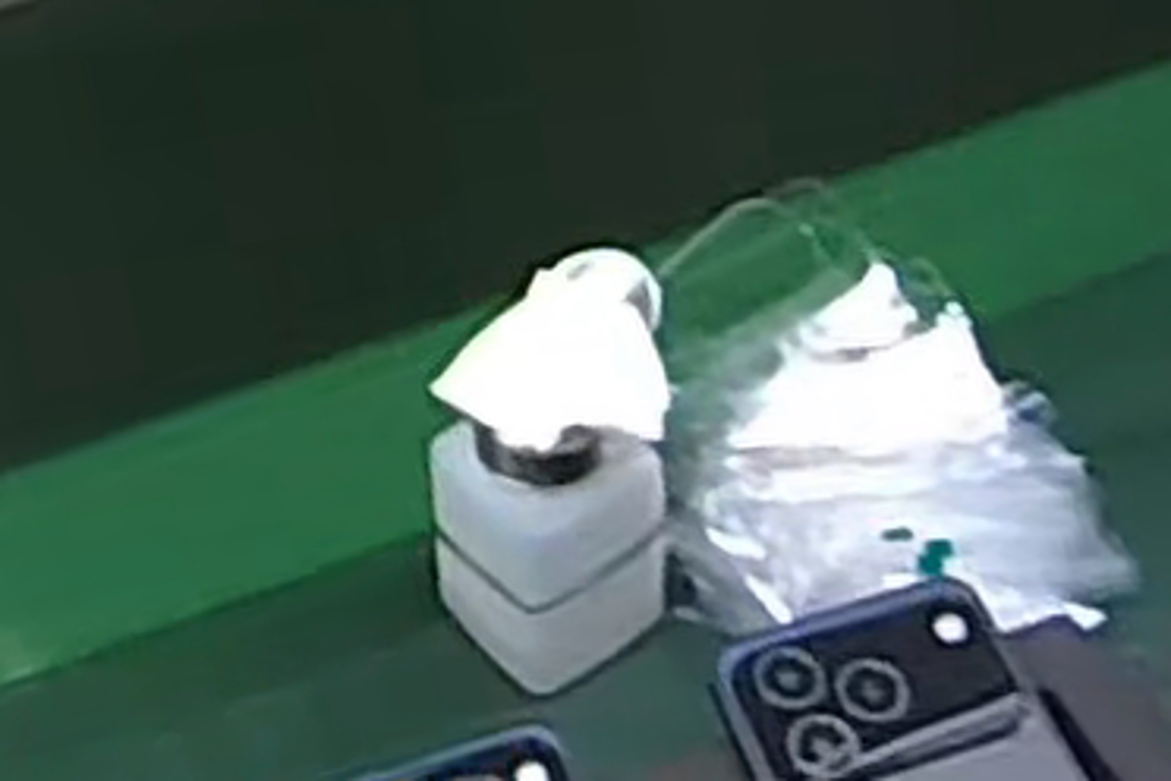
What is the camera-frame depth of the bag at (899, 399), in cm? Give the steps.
Edge pixels: (673, 554), (1131, 554)
Real size parallel to the image plane ~ 14.4 cm
Apparent size = 1131 - 673 = 458 px
Focal length ~ 2090 px
Depth = focal length * real size / apparent size = 2090 * 14.4 / 458 = 65.7 cm
